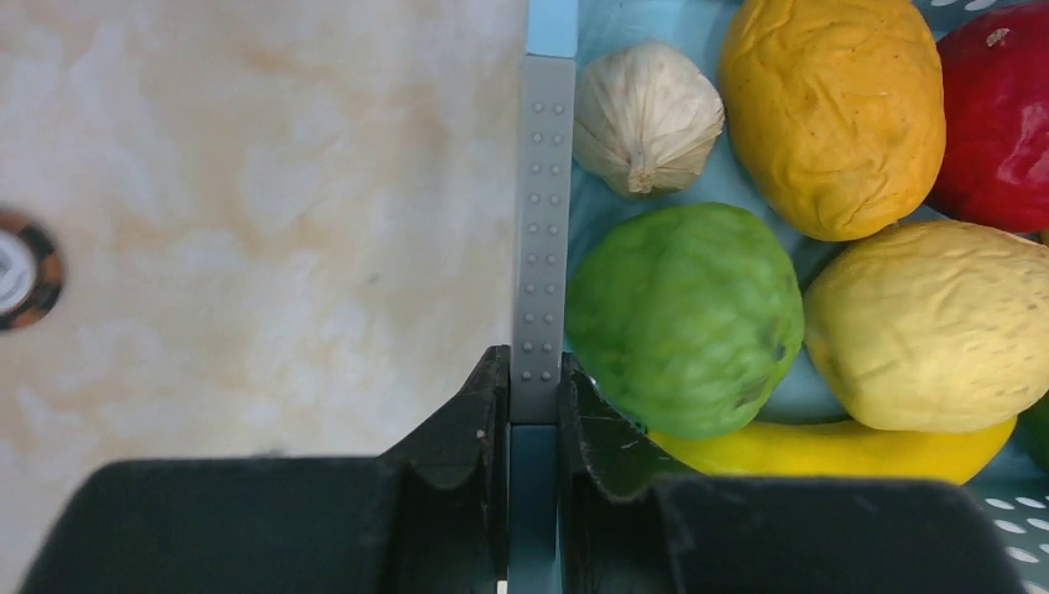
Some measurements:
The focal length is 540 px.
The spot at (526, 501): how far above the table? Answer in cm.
Approx. 9.0 centimeters.
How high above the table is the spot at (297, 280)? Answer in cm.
Approx. 0.0 centimeters.
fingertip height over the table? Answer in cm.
Approx. 5.3 centimeters.
